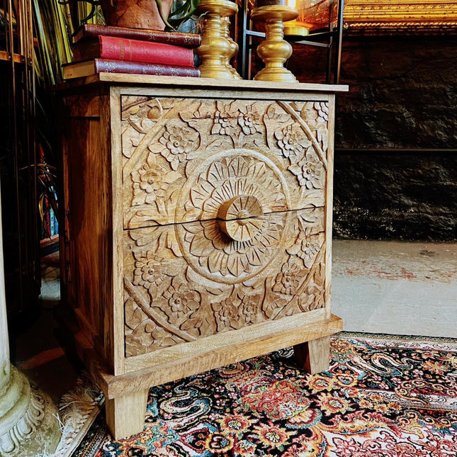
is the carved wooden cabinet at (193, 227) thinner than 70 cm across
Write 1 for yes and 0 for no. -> 1
